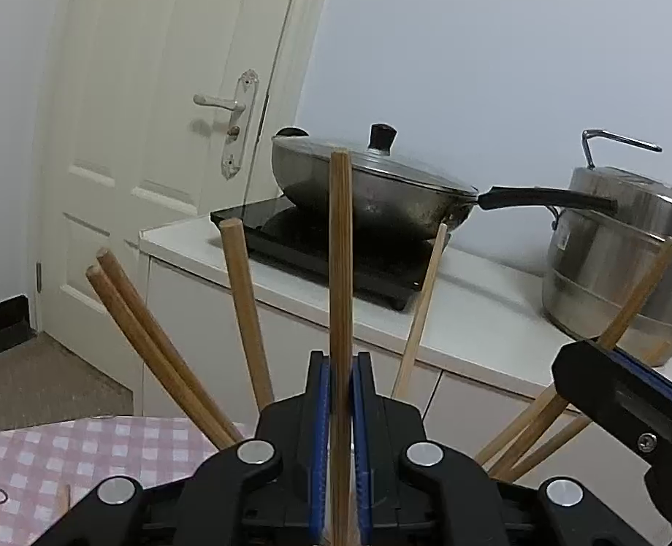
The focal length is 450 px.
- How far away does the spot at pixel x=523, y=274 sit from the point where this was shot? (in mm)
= 830
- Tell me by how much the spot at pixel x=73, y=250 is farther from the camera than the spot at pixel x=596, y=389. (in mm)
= 1184
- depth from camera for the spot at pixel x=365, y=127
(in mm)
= 902
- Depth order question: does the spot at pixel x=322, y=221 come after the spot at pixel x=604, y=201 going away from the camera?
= yes
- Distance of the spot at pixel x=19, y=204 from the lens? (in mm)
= 1291
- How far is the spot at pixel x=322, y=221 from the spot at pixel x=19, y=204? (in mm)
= 1275
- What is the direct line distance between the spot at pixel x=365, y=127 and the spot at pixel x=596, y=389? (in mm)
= 861
